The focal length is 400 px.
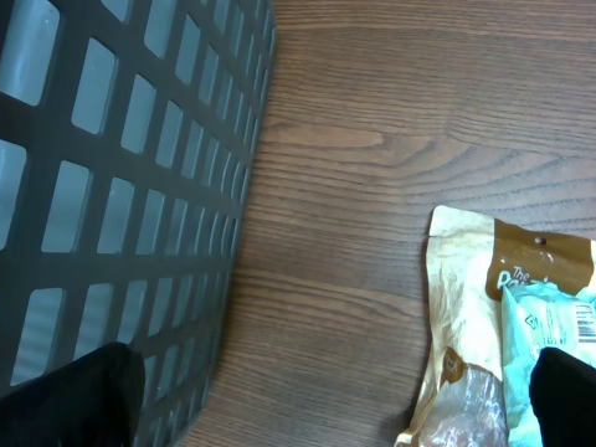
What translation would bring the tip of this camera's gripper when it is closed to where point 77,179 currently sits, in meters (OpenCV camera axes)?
(-0.069, -0.047, 0.025)

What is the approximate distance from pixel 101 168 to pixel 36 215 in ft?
0.087

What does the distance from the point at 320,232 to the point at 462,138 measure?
0.131m

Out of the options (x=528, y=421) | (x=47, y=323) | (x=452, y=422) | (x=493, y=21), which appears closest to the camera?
(x=47, y=323)

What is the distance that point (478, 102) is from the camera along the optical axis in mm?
299

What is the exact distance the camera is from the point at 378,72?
31.9cm

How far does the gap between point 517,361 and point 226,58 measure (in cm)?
23.5

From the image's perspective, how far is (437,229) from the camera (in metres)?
0.286

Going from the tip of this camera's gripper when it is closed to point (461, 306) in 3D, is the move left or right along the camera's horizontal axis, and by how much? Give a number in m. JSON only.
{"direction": "right", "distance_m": 0.100}

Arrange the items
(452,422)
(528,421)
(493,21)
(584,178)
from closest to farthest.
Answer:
(528,421)
(452,422)
(584,178)
(493,21)

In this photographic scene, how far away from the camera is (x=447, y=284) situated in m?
0.265

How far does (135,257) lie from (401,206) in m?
0.204

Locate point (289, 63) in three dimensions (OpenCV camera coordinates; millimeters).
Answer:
(-6, -132, 336)

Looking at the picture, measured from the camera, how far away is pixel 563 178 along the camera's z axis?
0.280 metres

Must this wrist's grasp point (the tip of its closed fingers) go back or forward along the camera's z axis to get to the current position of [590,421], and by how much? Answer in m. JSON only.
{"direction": "back", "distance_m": 0.024}

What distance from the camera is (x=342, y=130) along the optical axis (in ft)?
1.052

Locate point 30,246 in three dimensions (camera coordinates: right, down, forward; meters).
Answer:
(-0.068, 0.006, 0.108)

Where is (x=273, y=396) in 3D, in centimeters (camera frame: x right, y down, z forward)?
(-1.8, 13.4, 31.3)

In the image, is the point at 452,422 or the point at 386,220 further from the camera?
the point at 386,220

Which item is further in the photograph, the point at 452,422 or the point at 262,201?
the point at 262,201

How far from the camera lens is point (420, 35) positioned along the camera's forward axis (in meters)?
0.314

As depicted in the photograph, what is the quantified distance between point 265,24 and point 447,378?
0.260 m

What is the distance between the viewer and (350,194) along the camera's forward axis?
31.4cm

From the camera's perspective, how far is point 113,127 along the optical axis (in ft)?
0.429

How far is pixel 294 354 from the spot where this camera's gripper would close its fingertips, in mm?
227

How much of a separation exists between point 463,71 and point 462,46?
0.020 m
